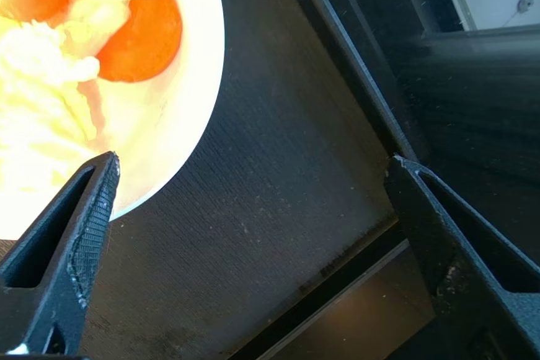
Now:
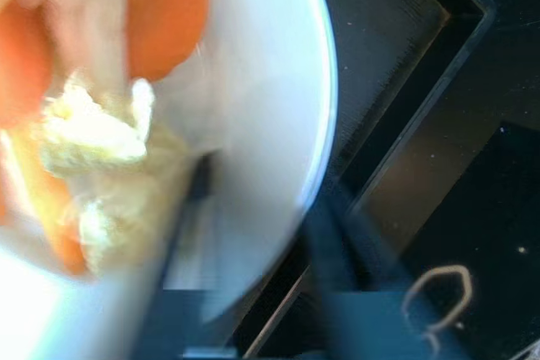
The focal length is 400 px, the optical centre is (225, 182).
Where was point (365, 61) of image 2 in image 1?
[355, 215]
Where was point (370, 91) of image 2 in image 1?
[353, 235]
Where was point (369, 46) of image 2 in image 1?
[360, 206]
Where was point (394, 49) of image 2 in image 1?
[376, 214]
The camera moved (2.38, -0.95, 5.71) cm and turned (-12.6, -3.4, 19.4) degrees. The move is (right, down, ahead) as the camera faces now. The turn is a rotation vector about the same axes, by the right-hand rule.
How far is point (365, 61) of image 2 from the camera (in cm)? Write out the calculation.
Same point in image 1: (355, 215)
Lens distortion: small
Corrected for the turn = (355, 215) rotated by (12.6, 3.4, -19.4) degrees = (373, 77)
Parallax in y = 77 − 61 = 16 px
Pixels from centre = 77 − 182 = -105 px
Depth = (focal length × move down − pixels from centre × move ahead) ÷ parallax = (400 × (-0.95) − (-105) × 5.71) ÷ 16 = (-380 − (-599.55)) ÷ 16 = 219.55 ÷ 16 = 13.7 cm
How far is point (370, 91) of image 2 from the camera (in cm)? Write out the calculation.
Same point in image 1: (353, 235)
Lens distortion: small
Corrected for the turn = (353, 235) rotated by (12.6, 3.4, -19.4) degrees = (376, 97)
Parallax in x = 376 − 370 = 6 px, too small to triangulate
Estimated depth ≈ 14.8 cm
